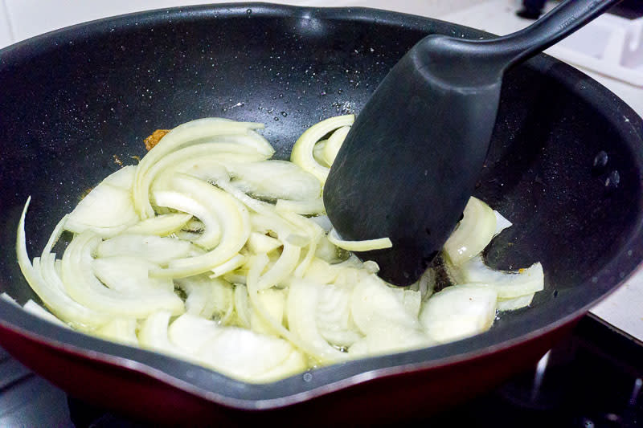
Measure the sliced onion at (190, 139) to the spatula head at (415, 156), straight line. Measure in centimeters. 12.5 cm
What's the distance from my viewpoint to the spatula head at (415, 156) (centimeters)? 37.1 cm
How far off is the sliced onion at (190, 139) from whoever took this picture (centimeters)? 44.4 cm
